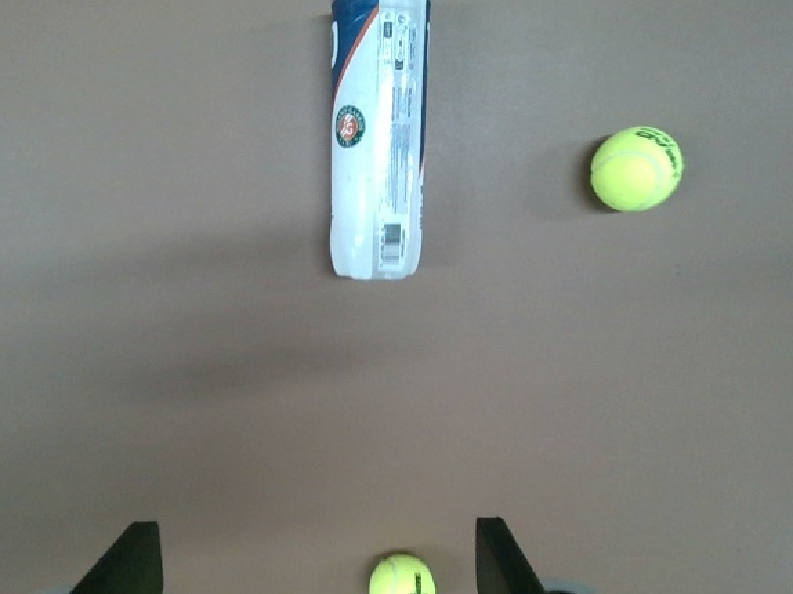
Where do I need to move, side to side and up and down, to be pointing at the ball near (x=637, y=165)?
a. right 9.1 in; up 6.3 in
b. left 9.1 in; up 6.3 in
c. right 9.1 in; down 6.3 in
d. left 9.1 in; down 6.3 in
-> a
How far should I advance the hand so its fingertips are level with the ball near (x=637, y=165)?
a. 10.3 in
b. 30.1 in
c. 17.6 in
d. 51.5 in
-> a
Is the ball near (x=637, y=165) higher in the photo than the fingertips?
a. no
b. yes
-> b
